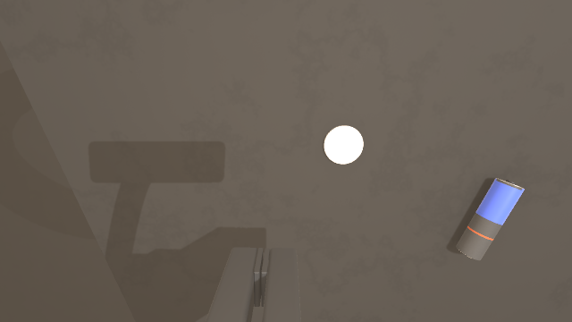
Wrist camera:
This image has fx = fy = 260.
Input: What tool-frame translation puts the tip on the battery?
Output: Right 13.1 cm, up 1.0 cm, forward 2.9 cm
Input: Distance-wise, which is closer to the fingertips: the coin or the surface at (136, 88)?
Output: The coin
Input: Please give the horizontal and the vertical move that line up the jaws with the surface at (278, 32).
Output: Right 0.6 cm, up 11.4 cm
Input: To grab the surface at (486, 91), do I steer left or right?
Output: Right
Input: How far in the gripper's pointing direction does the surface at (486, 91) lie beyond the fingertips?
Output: Approximately 4.1 cm
